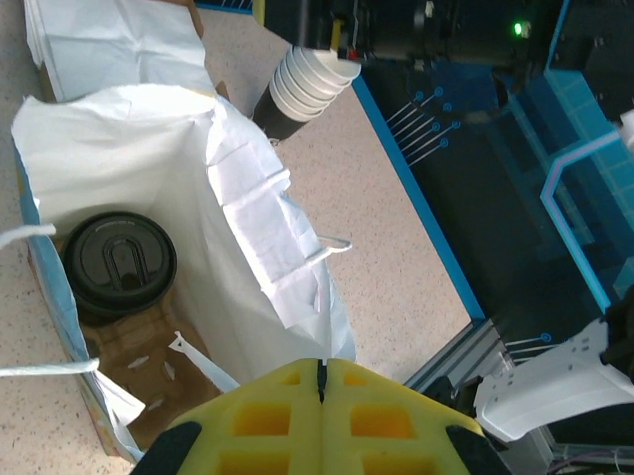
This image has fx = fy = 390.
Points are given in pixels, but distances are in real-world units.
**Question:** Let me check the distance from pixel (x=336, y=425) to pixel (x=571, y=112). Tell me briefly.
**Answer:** Roughly 73.1 centimeters in a straight line.

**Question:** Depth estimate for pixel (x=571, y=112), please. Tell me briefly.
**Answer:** 62.2 centimeters.

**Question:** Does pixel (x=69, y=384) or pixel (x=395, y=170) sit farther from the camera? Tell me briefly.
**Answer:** I think pixel (x=395, y=170).

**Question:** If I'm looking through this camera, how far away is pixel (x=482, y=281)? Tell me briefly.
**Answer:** Approximately 80.3 centimeters.

